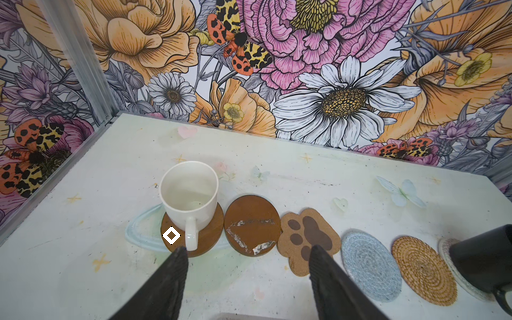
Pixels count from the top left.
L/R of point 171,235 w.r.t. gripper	left
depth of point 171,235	306 millimetres
